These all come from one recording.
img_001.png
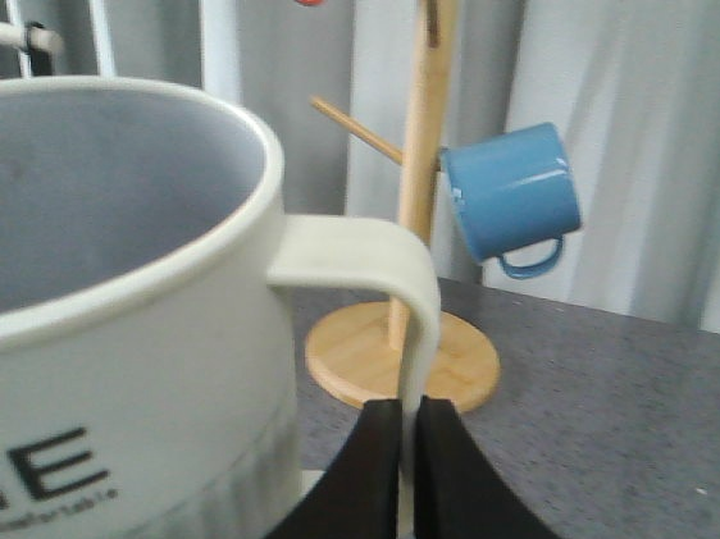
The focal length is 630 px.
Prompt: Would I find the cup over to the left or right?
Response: right

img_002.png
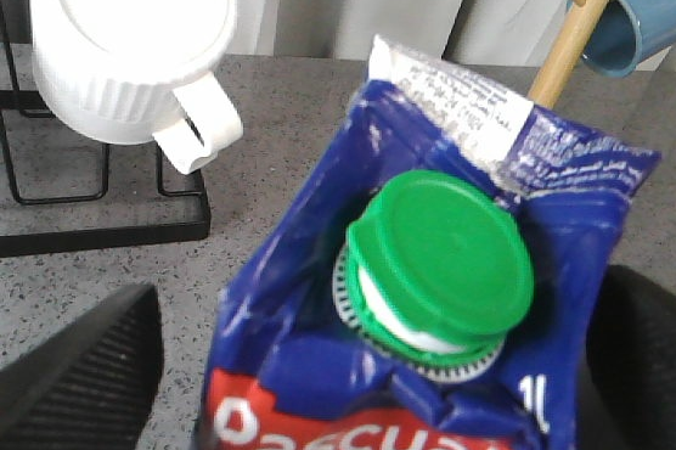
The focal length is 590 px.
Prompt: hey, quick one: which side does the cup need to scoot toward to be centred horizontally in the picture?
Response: left

